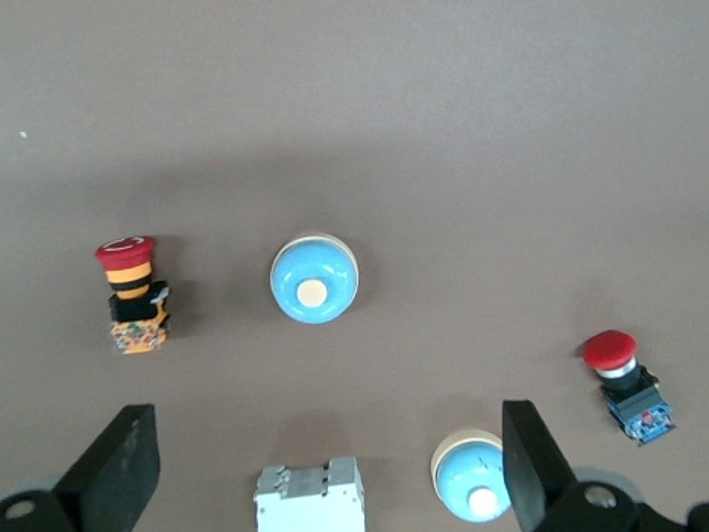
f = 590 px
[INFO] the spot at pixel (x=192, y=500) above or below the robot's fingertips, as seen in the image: Below
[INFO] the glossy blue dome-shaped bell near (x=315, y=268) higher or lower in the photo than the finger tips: Higher
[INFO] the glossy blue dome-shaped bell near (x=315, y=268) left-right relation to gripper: Left
